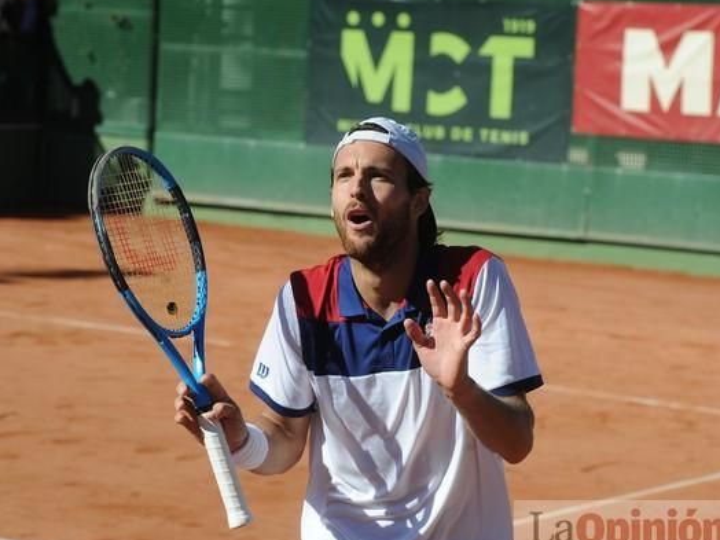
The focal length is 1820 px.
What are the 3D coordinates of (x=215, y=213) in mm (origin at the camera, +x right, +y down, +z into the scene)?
(-1557, -605, 19572)

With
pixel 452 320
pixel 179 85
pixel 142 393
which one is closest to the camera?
pixel 452 320

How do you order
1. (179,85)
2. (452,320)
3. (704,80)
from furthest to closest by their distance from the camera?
(179,85)
(704,80)
(452,320)

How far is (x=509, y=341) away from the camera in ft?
12.2

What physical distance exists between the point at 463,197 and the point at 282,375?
1428 centimetres

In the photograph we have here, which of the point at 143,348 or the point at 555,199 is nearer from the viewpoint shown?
the point at 143,348

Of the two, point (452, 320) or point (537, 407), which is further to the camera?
point (537, 407)

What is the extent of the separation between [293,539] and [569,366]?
184 inches

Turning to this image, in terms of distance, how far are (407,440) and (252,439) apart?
32cm

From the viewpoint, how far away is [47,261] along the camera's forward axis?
16.1 metres

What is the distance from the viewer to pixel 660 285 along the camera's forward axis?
16145 mm

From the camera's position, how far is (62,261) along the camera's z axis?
16142 mm

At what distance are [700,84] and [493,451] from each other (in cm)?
1338

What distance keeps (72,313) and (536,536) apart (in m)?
6.30

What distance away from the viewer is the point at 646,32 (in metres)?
16.8

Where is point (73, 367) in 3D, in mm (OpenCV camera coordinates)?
(-1761, 600, 11225)

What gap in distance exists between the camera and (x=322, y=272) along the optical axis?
3.97 meters

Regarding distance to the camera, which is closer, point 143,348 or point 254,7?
point 143,348

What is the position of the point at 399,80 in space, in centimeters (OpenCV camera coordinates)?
(39, -189, 1814)

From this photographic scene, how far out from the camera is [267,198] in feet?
62.8

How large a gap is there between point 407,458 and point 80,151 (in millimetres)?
16957

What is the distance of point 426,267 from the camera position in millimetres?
3858

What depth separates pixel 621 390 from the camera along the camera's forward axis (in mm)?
11145
